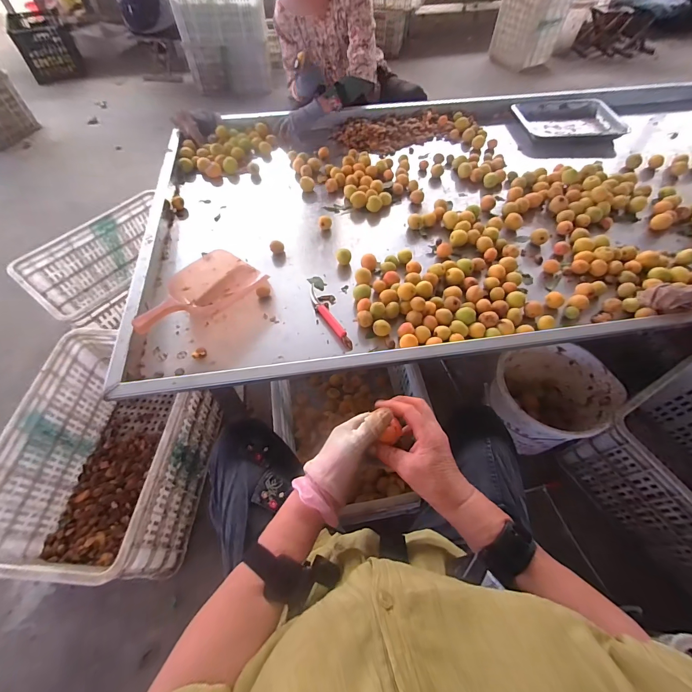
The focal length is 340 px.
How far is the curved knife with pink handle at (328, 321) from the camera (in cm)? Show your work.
Edge pixels: (309, 288), (351, 350)
Real size ≈ 16.3 cm
Apparent size = sqrt((351 - 309)^2 + (350 - 288)^2) = 75 px
Depth = focal length * real size / apparent size = 340 * 16.3 / 75 = 73.9 cm
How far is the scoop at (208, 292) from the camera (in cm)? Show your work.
Edge pixels: (136, 333), (246, 262)
Real size ≈ 29.5 cm
Apparent size = sqrt((246 - 136)^2 + (333 - 262)^2) = 131 px
Depth = focal length * real size / apparent size = 340 * 29.5 / 131 = 76.6 cm
